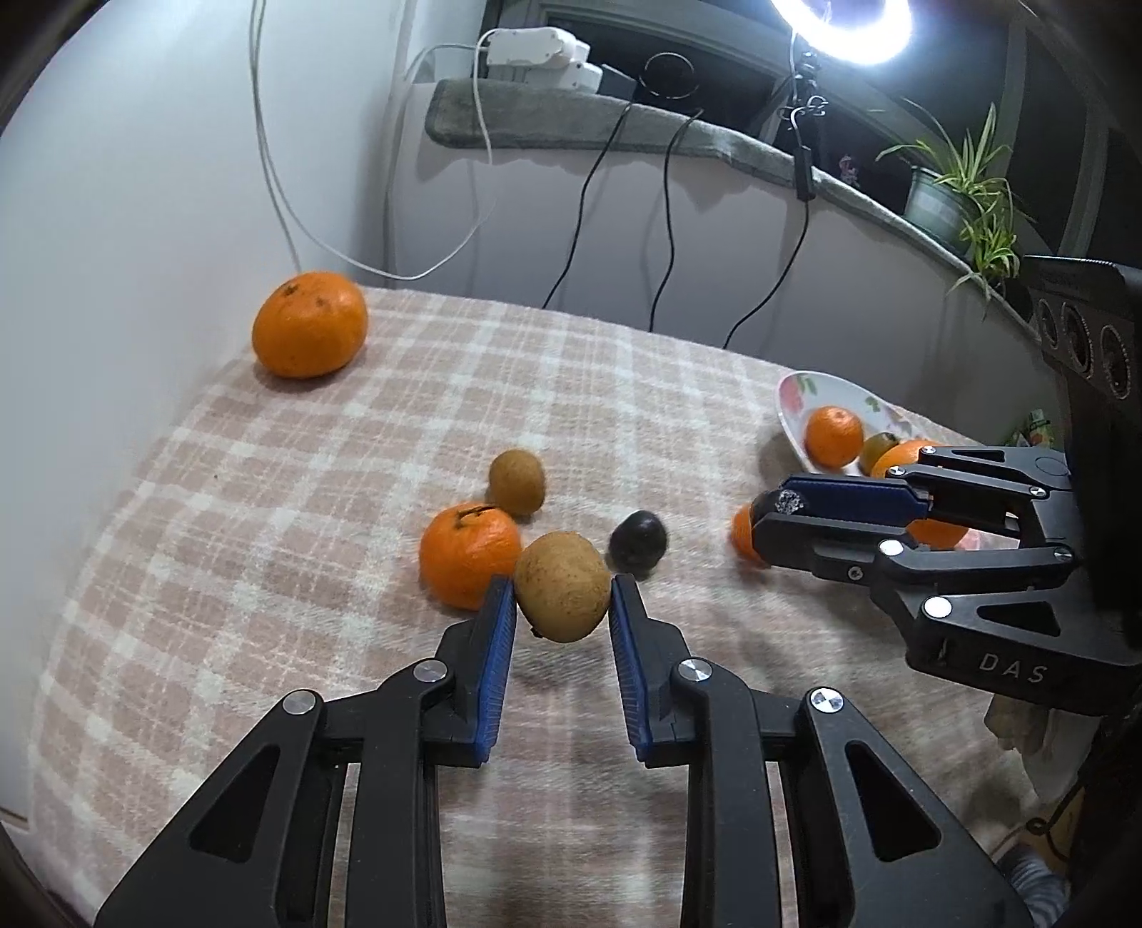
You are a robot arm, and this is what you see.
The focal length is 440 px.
Q1. Estimate the small brown fruit at 561,572's real width, not how big it looks in the image.
A1. 2.5 centimetres.

Q2. Check which of the small brown fruit at 561,572 and the bigger orange at 311,327 is farther from the camera.
A2. The bigger orange.

Q3. Where along the depth axis is the dark fruit at 640,542, counting from the camera?
A3. 16.5 centimetres.

